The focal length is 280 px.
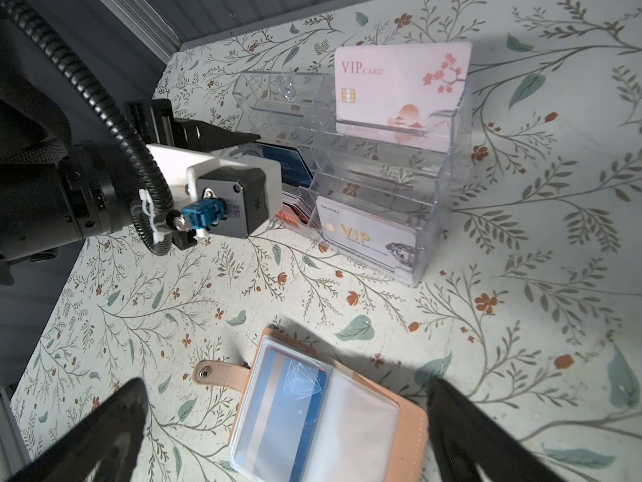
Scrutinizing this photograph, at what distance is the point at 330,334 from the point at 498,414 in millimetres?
122

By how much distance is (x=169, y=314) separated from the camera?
34.7cm

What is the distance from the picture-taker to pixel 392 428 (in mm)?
195

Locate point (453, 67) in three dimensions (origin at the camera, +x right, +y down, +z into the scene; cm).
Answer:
(7.1, -8.8, 16.1)

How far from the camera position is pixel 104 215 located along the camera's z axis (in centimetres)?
17.1

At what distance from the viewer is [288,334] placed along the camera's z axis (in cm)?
27.2

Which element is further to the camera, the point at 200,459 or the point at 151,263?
the point at 151,263

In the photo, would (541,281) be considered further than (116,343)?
No

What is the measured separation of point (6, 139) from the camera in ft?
0.39

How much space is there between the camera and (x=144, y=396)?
8.6 cm

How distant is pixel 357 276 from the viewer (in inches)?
10.27

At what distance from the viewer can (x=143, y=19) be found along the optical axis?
0.55m

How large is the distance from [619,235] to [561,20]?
17.4cm

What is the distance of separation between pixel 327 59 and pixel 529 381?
0.36 m

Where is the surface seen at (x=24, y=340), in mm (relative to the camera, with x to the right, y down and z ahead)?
(-576, 181, 491)

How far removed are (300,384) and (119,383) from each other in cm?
28.2

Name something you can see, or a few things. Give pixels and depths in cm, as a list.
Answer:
- card holder [410, 424]: 19.0 cm
- sleeved card [283, 407]: 23.0 cm

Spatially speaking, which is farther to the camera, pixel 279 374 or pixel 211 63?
pixel 211 63
